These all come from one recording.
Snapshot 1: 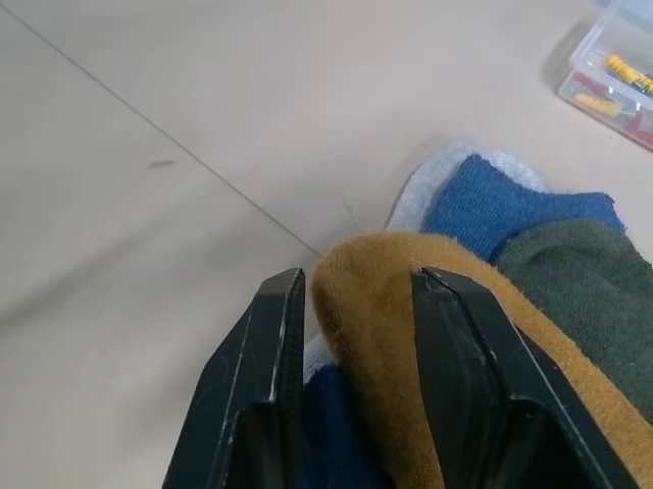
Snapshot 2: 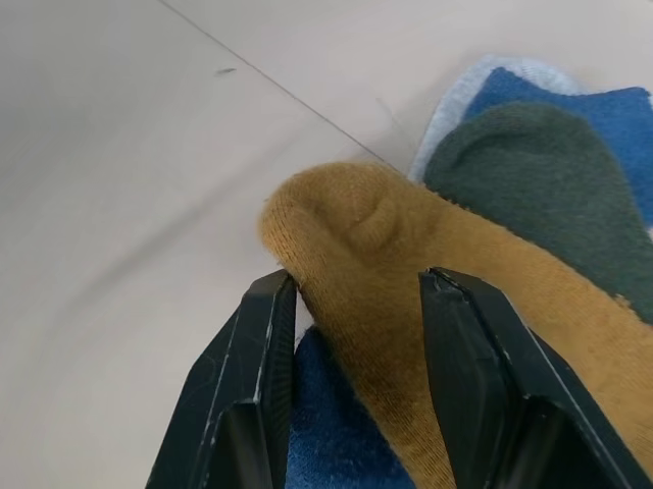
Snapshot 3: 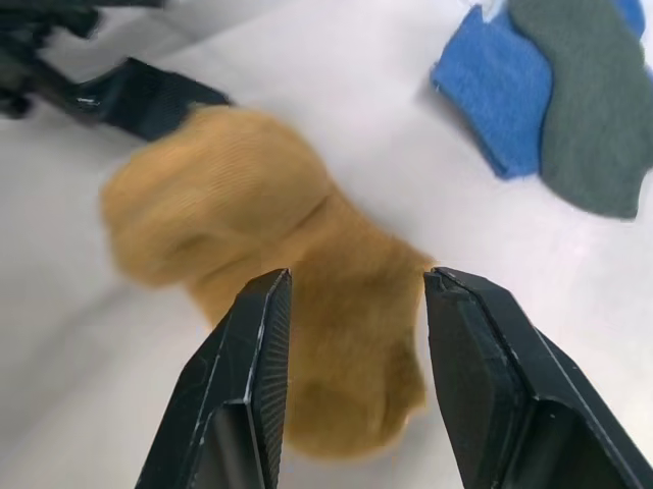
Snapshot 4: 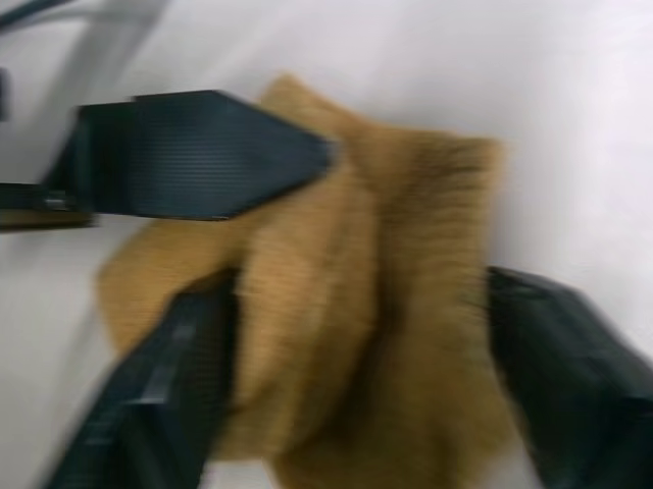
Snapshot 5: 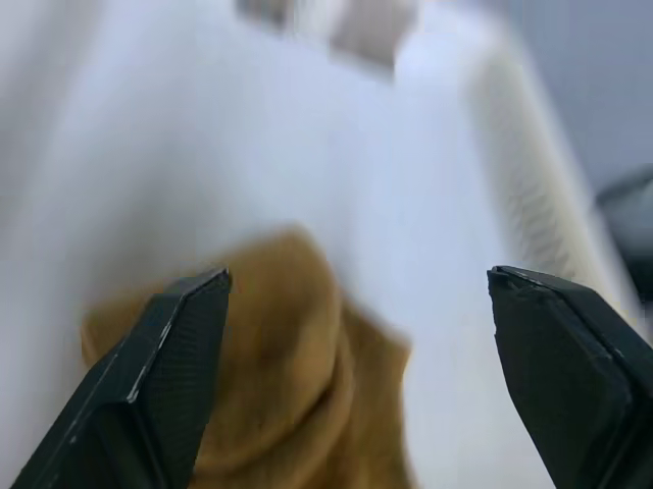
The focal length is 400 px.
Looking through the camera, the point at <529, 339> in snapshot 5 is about 0.080 m away.
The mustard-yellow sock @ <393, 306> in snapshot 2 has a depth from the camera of 0.094 m.
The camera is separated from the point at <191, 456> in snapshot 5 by 0.074 m.
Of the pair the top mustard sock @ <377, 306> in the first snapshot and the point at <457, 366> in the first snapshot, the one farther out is the top mustard sock @ <377, 306> in the first snapshot.
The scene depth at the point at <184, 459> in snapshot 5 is 0.071 m.
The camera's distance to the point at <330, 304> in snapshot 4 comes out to 0.087 m.
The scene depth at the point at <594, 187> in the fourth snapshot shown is 0.112 m.
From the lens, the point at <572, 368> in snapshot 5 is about 0.066 m away.
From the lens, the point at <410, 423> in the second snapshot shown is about 0.083 m away.
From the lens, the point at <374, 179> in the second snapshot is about 0.121 m away.
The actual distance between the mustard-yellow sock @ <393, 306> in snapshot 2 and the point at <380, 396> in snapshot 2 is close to 0.021 m.
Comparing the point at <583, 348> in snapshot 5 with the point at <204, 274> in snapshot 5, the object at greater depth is the point at <204, 274> in snapshot 5.
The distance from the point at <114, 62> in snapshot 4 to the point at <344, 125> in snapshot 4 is 0.152 m.
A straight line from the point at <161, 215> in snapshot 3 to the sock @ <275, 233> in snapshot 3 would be 0.037 m long.
